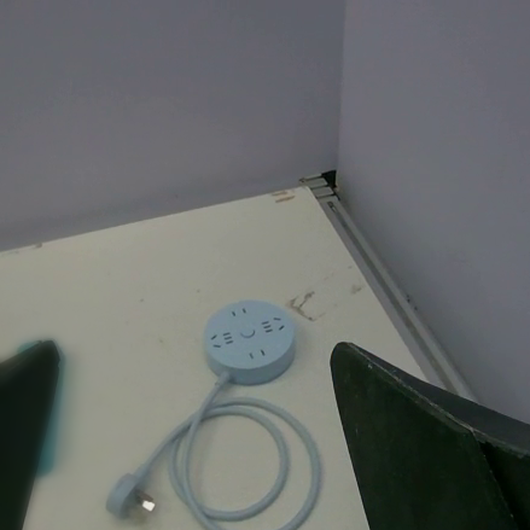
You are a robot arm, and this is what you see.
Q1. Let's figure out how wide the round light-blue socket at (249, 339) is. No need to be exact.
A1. Approximately 96 mm.

